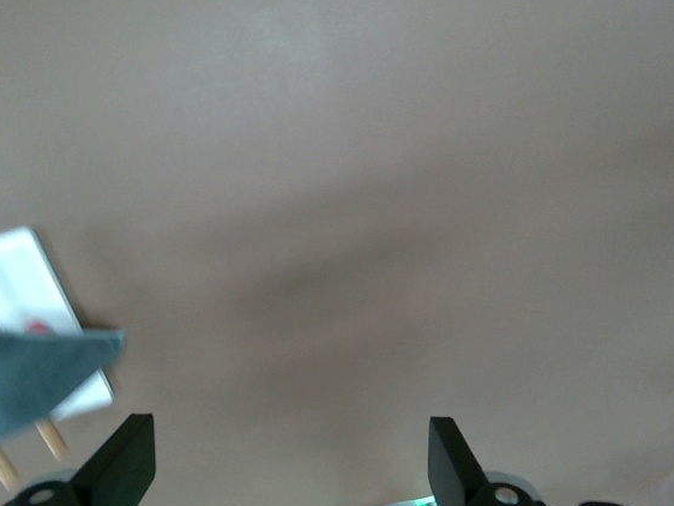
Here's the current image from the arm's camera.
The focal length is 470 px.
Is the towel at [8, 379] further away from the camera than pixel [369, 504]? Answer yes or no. No.
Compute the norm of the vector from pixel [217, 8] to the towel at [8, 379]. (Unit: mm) My estimate is 439 mm.
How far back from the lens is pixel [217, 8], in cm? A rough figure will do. I'd estimate 47 cm.
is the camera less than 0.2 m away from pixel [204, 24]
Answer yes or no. No.
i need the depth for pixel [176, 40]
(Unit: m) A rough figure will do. Estimated at 0.47 m.
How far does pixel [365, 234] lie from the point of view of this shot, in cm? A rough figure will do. Roughly 55 cm from the viewpoint.
